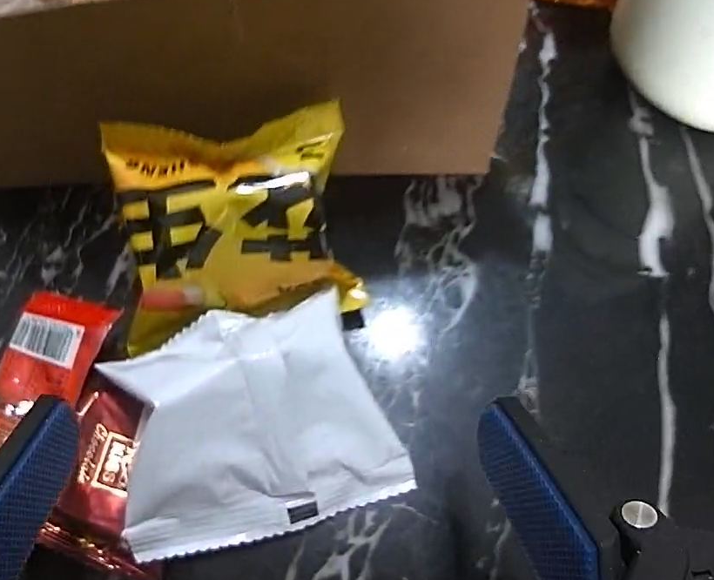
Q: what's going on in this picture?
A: a gripper with two blue-padded fingers is over a dark marbled surface with some shiny wrappers and packets on it, next to something brown that looks like cardboard.
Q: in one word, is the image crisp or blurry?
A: blurry
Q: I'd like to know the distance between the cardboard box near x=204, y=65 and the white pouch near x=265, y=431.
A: 10.6 cm
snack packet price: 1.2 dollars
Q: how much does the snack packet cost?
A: the snack packet costs 1.2 dollars.
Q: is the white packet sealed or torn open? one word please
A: sealed
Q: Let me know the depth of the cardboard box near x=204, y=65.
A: 14.5 cm
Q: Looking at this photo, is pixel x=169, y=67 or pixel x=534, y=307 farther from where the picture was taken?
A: pixel x=534, y=307
